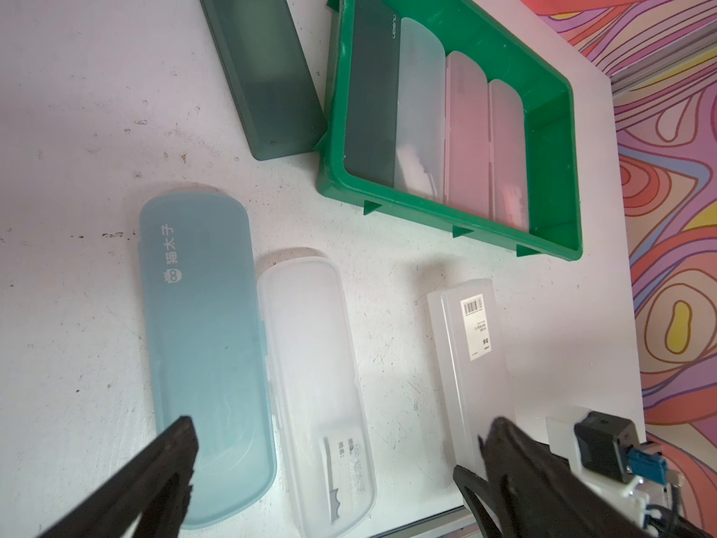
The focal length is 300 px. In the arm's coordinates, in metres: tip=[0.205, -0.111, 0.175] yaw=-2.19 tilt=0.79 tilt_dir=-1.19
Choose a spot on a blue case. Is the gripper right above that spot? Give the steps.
Blue case: pixel (205, 353)
Where the gripper would land: (243, 367)
Gap right in the picture ≈ -0.027 m
Gap up in the picture ≈ 0.012 m
Picture right, in the arm's axes = (cos(yaw), sin(yaw)) = (cos(-2.19), sin(-2.19)) = (-0.580, -0.814)
Picture up, in the arm's axes = (-sin(yaw), cos(yaw)) = (0.814, -0.580)
Move = gap right * picture right + gap up * picture up = -0.027 * (-0.580, -0.814) + 0.012 * (0.814, -0.580) = (0.025, 0.015) m
New position = tip + move = (0.205, -0.111) + (0.025, 0.015) = (0.230, -0.096) m
Distance to move = sqrt(0.025^2 + 0.015^2) = 0.029 m
Lined up (within 0.02 m)? 0.029 >= 0.02, so no
